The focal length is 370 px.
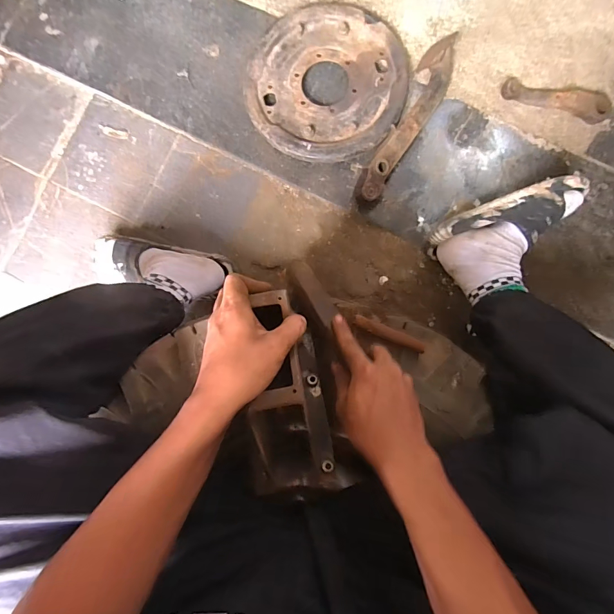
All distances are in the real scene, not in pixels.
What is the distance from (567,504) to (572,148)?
0.618m

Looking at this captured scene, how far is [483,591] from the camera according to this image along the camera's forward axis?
11.37 inches

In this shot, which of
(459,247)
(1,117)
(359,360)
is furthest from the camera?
(1,117)

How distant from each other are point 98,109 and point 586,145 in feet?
2.987

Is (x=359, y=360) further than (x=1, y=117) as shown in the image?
No

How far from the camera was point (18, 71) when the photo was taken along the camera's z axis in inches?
28.43

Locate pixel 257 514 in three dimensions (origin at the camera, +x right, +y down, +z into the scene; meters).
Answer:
(-0.058, 0.242, 0.430)

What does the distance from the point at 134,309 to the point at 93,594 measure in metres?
0.321

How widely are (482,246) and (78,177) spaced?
0.745 metres

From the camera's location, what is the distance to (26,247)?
727mm

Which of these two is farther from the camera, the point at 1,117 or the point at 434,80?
the point at 1,117

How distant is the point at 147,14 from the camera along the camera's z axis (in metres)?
0.719

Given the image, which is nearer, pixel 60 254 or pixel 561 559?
pixel 561 559

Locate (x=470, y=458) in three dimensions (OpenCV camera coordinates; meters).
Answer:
(0.198, 0.184, 0.443)

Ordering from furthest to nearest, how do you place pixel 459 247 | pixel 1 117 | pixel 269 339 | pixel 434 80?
pixel 1 117 > pixel 434 80 > pixel 459 247 > pixel 269 339

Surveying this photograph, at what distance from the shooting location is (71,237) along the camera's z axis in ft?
2.384

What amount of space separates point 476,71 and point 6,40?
2.892 ft

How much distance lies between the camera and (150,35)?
0.717 meters

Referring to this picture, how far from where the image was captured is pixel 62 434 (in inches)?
14.58

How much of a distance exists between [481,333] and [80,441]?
52.7 cm

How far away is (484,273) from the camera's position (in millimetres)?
576

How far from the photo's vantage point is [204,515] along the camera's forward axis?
0.424 metres

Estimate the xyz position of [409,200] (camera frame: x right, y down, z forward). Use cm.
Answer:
(19.0, -19.8, 68.8)
